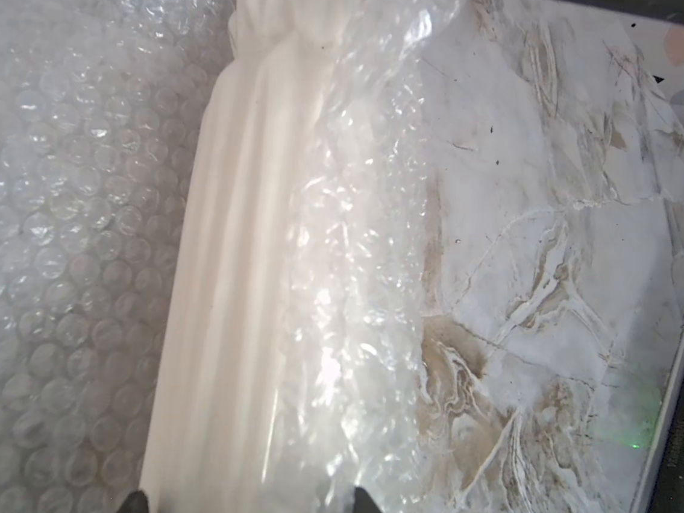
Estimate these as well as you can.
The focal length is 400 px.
[request] I'd like the distance from the camera to the cream-white vase at x=243, y=281. (in inches) A rough figure will do.
[reply] 4 inches
[request] how much deeper in the frame is the spot at pixel x=627, y=114 than the spot at pixel x=492, y=497
(in inches) A rough figure will do.
[reply] 7 inches
[request] Guess how far the spot at pixel x=470, y=95 is from the lens. (in inches) A rough figure will do.
[reply] 11 inches
[request] When you look at this photo, can you tell me which of the two, the spot at pixel x=303, y=362 or the spot at pixel x=33, y=156, is positioned farther away from the camera that took it?
[reply] the spot at pixel x=33, y=156
[request] Find the depth of the spot at pixel x=580, y=342. (in inches) A rough figure will do.
[reply] 11 inches
[request] The spot at pixel x=352, y=327 is how far from the camera? (in inches) A rough figure will do.
[reply] 4 inches
[request] How far is the spot at pixel x=352, y=327 located from the cream-white vase at x=243, y=281? (in inches) A rough figure will do.
[reply] 1 inch
[request] Can you estimate how far the spot at pixel x=492, y=497 is from the spot at pixel x=470, y=95? (in inches) A rough figure will do.
[reply] 8 inches
